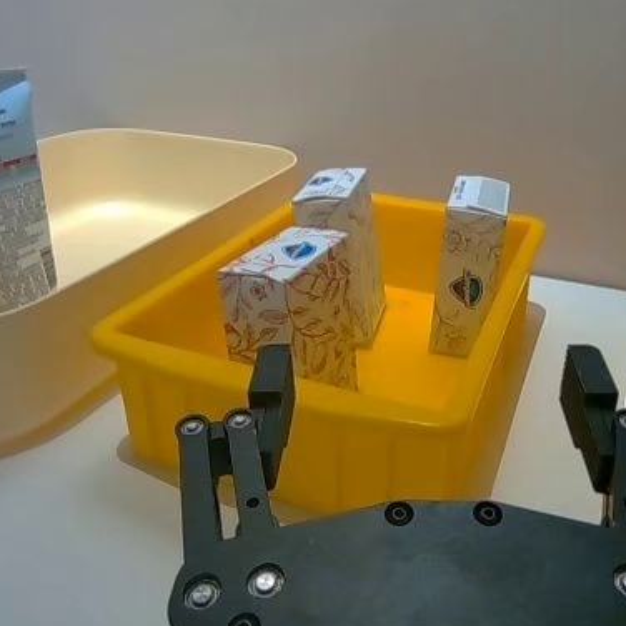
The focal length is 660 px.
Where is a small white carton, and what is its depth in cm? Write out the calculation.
Pixel: (476, 208)
Edge pixels: (458, 356), (481, 177)
Size in pixels = √((481 - 458)² + (356 - 177)²) = 180 px
Real size ≈ 11.1 cm
Depth = focal length · real size / size in pixels = 660 · 11.1 / 180 = 40.7 cm
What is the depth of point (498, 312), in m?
0.327
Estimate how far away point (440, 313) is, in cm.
40.0
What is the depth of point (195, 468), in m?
0.141
